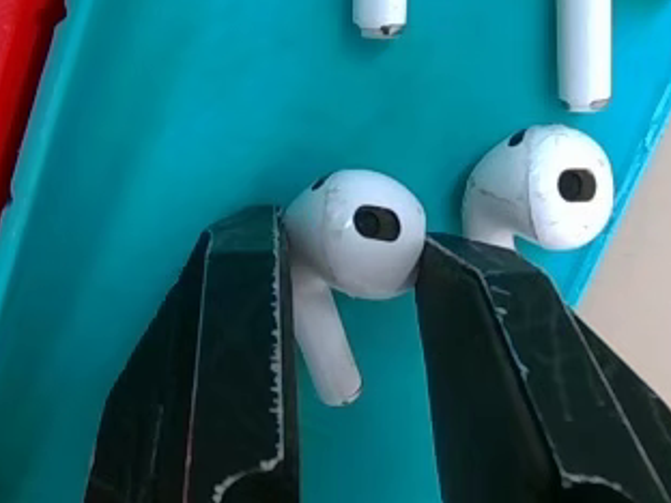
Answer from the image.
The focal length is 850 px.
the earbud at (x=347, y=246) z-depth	92 mm
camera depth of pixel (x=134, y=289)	102 mm
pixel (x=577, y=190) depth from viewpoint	100 mm
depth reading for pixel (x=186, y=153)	98 mm
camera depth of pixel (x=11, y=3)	86 mm
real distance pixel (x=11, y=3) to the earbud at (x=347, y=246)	44 mm
